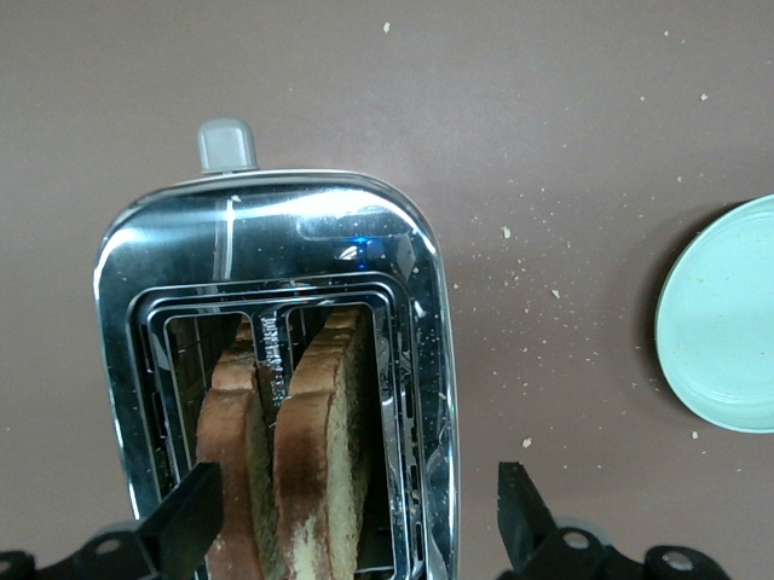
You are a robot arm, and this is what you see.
Operator: I need to center on the slice seen at (x=327, y=419). Shift left or right?
Robot: Left.
Operator: So if I just push forward from here, do I pass within 1 in of the toaster?
Robot: No.
Operator: In the direction the gripper is pointing, how far off is the slice seen at (x=327, y=419)?
Robot: 0.4 in.
Operator: State whether the blue plate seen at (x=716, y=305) appears left or right of the gripper.
Robot: Right.
Operator: What's the remaining forward stroke to the toaster?
Robot: 1.2 in.
Operator: tell me up or down in the wrist image to point at the slice seen at (x=327, y=419)
Robot: Up.
